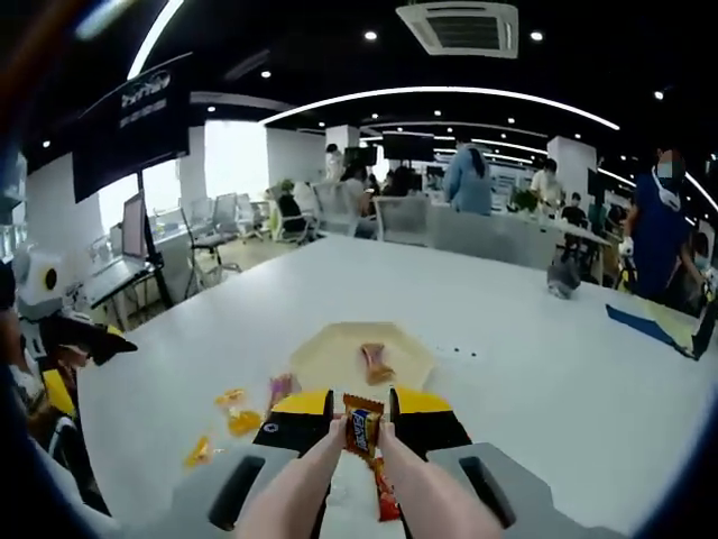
camera proximity the cream hexagonal tray at (334,353) vs the blue label at (362,428)	the blue label
the spot at (496,156) observed depth	5.17 m
depth at the spot at (374,212)	2.12 m
